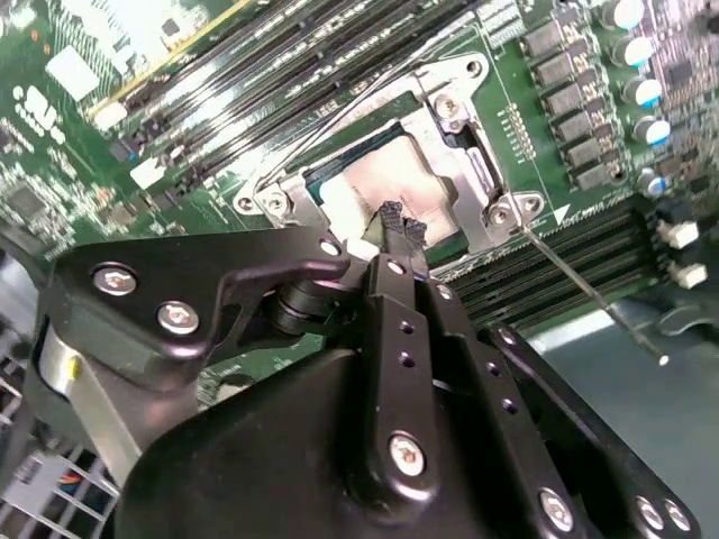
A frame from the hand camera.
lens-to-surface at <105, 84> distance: 14.9cm
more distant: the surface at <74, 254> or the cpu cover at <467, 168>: the cpu cover at <467, 168>
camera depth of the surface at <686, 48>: 14.1cm
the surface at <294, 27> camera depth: 13.7cm
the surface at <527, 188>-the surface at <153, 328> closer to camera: the surface at <153, 328>
